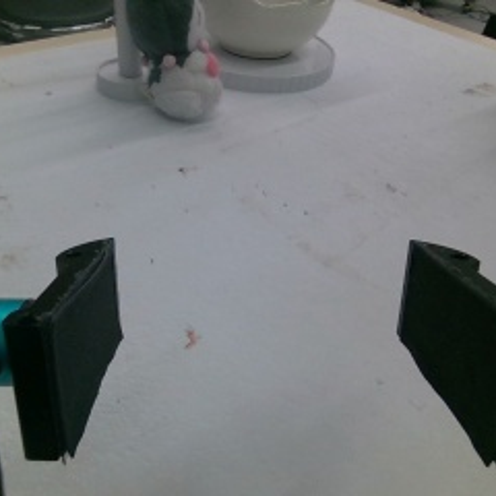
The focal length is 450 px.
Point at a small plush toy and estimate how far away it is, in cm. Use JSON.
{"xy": [166, 21], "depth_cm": 30.7}
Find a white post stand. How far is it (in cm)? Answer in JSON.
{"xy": [120, 81], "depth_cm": 37.0}
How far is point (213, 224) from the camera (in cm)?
26.9
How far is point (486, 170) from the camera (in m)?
0.34
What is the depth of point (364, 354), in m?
0.21
